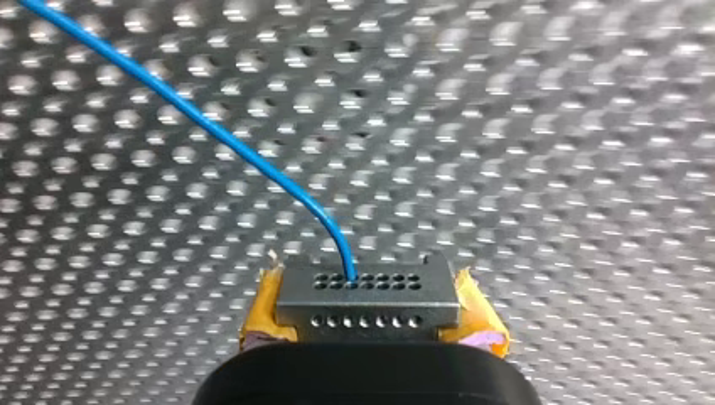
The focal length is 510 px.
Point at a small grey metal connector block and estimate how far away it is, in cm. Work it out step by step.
Location: (393, 306)
Opposite edges: (277, 306), (455, 296)
Size in the image = sqrt((455 - 277)^2 + (306 - 296)^2) = 178 px
Real size: about 4.0 cm
Depth = focal length * real size / size in the image = 510 * 4.0 / 178 = 11.5 cm
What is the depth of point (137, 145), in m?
0.232
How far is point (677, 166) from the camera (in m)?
0.225
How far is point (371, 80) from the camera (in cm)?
20.8
